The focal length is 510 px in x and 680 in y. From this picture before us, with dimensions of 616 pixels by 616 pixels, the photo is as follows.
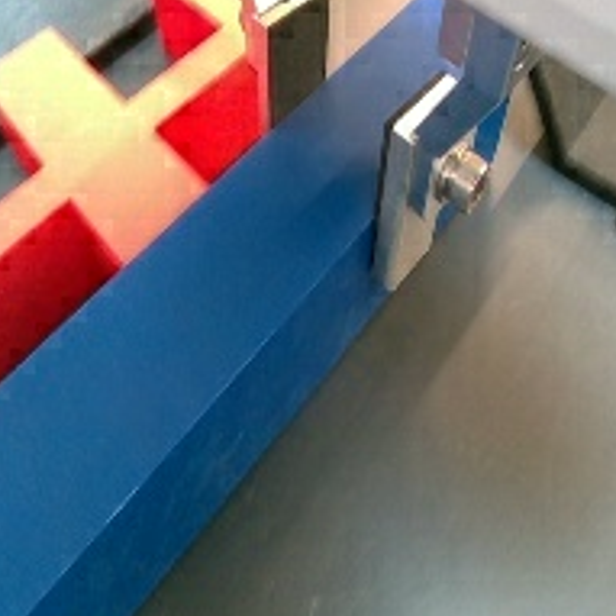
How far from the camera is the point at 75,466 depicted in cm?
10.6

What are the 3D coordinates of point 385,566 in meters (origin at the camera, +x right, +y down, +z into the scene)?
(0.020, 0.049, 0.129)

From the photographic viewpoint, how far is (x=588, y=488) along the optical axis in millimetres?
134

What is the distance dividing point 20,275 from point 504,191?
0.161 meters

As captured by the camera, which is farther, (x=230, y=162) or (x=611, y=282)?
(x=230, y=162)

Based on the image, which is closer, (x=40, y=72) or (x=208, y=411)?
(x=208, y=411)

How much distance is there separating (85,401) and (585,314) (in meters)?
0.145

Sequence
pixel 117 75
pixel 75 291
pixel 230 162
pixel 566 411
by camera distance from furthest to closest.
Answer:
pixel 117 75
pixel 230 162
pixel 75 291
pixel 566 411

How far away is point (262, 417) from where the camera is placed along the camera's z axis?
0.136 metres

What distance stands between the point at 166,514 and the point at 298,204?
68 mm

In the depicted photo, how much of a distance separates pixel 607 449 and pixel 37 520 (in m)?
0.142

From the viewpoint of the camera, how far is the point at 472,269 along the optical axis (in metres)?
0.167

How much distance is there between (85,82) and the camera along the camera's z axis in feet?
0.566

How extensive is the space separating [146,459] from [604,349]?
133 millimetres

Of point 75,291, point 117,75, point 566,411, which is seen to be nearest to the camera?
point 566,411

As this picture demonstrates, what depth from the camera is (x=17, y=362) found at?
161mm

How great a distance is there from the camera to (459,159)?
0.388ft

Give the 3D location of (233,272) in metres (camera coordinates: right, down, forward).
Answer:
(-0.019, -0.007, 0.128)

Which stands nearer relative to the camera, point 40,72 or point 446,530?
point 446,530

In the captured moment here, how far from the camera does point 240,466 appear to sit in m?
0.139

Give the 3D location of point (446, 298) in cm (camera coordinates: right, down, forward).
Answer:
(4.5, -0.2, 16.3)

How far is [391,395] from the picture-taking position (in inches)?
5.87

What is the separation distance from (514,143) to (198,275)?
0.131 meters
